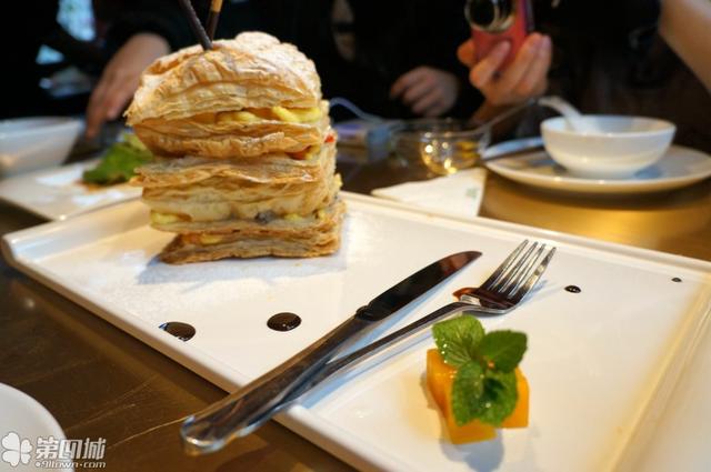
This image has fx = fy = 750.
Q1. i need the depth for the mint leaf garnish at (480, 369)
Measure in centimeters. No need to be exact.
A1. I'd say 29 cm.

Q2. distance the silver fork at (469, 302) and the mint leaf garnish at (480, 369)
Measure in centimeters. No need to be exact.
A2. I'd say 8 cm.

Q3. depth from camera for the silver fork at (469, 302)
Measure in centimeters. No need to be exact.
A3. It's 36 cm away.

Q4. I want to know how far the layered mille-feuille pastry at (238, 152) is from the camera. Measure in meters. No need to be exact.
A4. Close to 0.42 m.

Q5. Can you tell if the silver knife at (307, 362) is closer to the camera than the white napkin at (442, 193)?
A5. yes

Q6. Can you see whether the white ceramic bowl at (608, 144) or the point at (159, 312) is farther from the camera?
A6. The white ceramic bowl at (608, 144) is further away.

